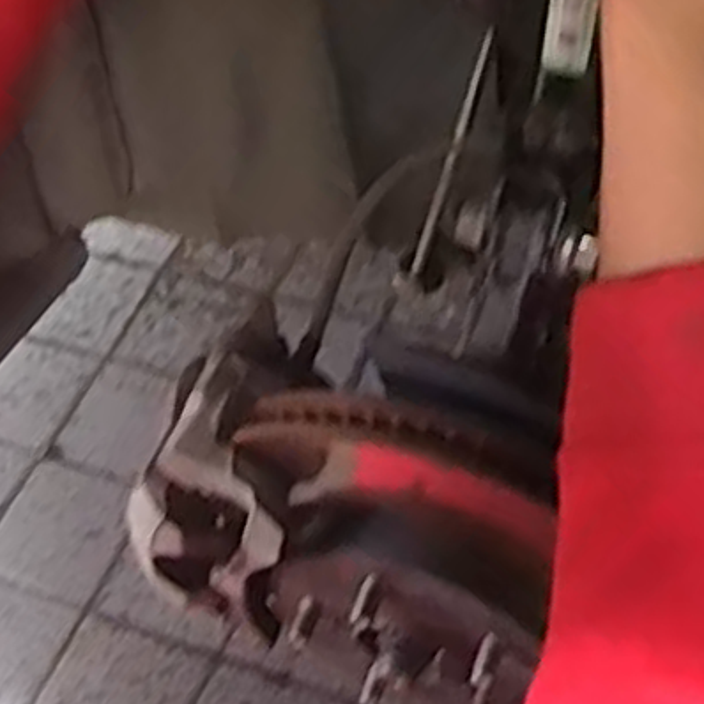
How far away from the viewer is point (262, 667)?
3.438ft

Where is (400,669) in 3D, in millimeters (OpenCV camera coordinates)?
(26, 169, 581)

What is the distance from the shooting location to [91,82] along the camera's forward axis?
80.0 cm

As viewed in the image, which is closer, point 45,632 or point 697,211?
point 697,211

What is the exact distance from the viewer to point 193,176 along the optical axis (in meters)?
0.866

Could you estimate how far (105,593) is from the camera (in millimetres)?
1112

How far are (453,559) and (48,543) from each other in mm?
740

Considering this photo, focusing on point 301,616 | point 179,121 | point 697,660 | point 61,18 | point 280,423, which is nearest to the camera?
point 697,660

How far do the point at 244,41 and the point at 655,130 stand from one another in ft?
1.768

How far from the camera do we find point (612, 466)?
308 mm

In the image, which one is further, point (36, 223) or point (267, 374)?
point (36, 223)

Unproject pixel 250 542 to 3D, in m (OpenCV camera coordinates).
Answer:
(-0.050, 0.094, 0.539)

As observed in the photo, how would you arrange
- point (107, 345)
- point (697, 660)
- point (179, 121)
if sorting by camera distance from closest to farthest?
point (697, 660), point (179, 121), point (107, 345)

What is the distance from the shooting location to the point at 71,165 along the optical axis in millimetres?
842

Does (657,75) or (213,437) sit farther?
(213,437)

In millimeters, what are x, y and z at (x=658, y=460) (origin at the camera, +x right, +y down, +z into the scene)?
(82, 29, 294)

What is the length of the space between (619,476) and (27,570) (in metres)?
0.957

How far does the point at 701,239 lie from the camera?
292 mm

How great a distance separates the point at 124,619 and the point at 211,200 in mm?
459

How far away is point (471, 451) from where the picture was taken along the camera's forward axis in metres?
0.499

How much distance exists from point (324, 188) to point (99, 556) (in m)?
0.502

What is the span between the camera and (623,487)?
0.994 feet

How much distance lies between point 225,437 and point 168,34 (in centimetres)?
36.8
